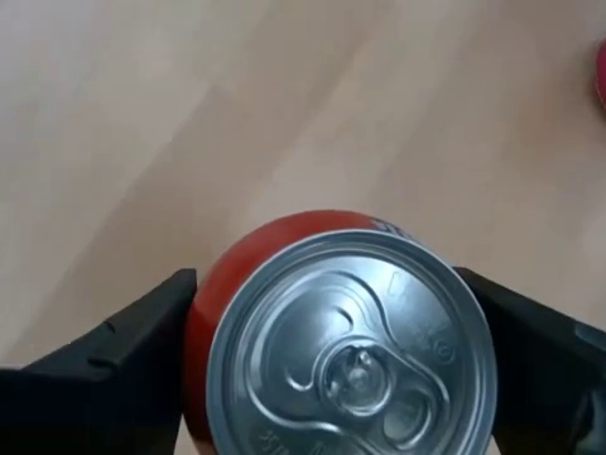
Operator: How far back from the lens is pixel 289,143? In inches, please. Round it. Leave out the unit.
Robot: 8
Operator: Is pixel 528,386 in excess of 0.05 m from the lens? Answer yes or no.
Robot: Yes
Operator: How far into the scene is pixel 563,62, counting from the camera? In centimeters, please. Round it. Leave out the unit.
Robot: 25
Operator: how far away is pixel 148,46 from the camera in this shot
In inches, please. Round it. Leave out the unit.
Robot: 8
